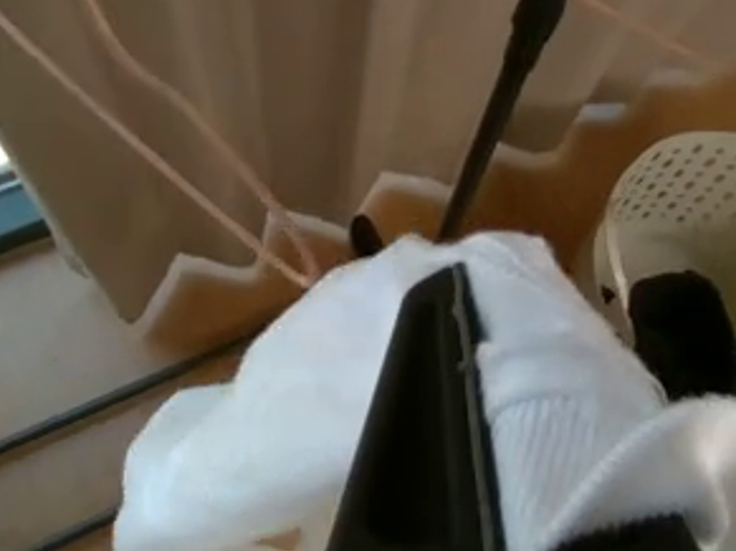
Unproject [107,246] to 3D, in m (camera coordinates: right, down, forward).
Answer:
(-0.337, -0.036, 1.095)

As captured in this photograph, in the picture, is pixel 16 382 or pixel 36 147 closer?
pixel 36 147

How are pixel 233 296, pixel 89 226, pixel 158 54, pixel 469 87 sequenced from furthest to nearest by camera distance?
pixel 233 296
pixel 469 87
pixel 89 226
pixel 158 54

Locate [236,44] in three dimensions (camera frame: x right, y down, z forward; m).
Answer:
(-0.139, -0.246, 0.910)

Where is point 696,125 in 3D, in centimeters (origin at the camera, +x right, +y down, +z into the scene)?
(63.1, -28.8, 156.6)

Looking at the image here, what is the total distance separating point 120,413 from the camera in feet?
4.254

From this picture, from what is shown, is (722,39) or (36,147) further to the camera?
(722,39)

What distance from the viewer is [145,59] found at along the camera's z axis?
832mm

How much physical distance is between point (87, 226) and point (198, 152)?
0.161m

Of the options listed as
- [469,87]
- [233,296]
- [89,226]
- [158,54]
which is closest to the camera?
[158,54]

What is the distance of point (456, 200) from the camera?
0.911 metres

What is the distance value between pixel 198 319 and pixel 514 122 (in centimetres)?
62.2

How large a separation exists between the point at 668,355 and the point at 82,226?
29.35 inches

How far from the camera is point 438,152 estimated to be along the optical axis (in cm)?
135.5

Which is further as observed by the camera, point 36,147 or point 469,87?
point 469,87

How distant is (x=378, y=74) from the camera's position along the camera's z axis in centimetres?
102.0

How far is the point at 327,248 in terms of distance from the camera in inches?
55.60

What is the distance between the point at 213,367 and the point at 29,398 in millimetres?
283

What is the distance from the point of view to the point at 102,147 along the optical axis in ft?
3.100

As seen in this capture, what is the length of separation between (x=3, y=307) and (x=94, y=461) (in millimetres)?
295

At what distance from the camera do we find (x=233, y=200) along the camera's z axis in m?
1.184

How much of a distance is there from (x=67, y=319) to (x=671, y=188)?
99.2cm

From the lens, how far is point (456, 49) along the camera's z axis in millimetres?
1106
